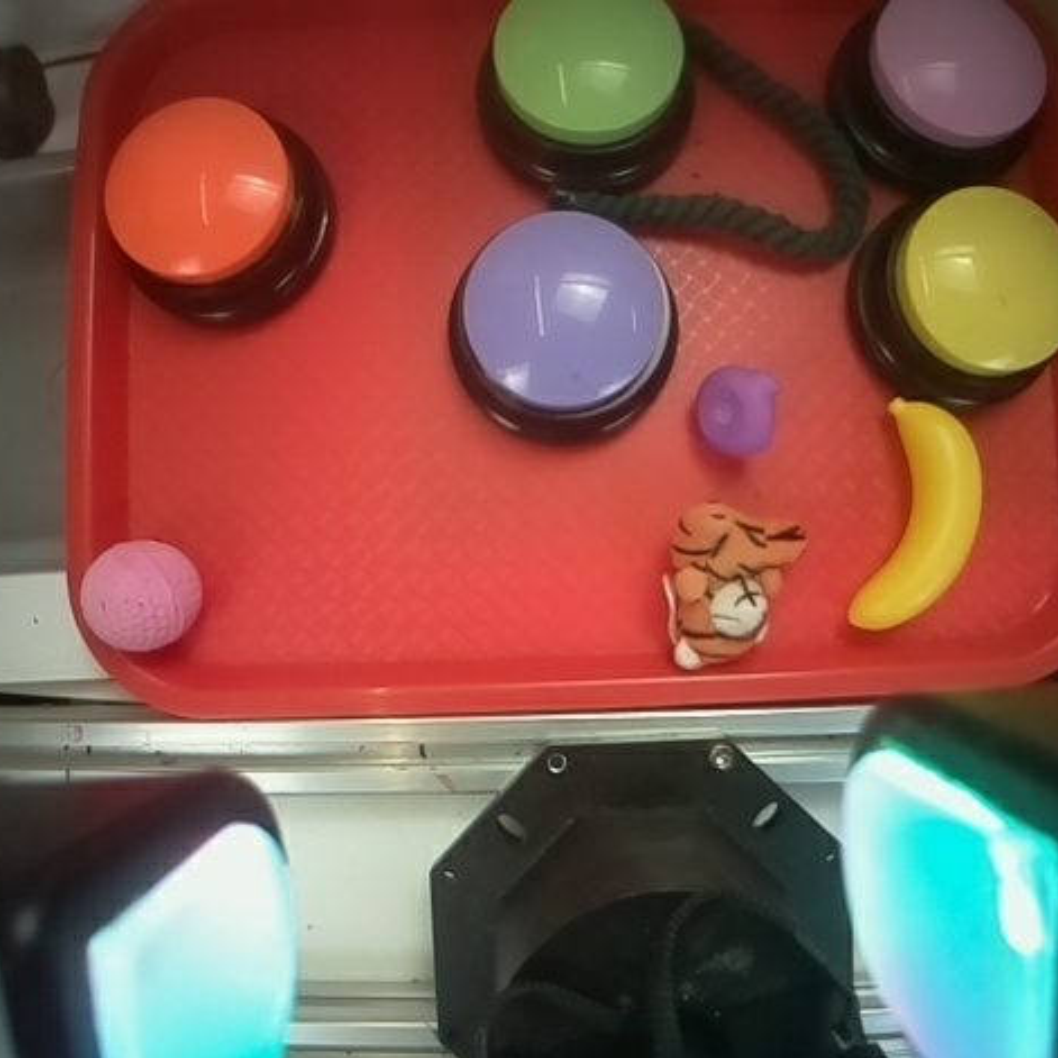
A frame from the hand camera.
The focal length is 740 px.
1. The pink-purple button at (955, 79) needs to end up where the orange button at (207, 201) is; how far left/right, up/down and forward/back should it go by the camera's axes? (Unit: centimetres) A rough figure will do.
left 28 cm, then down 5 cm, then back 0 cm
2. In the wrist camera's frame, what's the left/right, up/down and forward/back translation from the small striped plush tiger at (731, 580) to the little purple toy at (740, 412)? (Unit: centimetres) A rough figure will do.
right 0 cm, then up 6 cm, then back 0 cm
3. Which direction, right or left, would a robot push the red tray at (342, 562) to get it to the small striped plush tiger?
right
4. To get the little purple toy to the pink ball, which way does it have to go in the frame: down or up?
down
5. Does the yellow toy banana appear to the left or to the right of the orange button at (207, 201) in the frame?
right
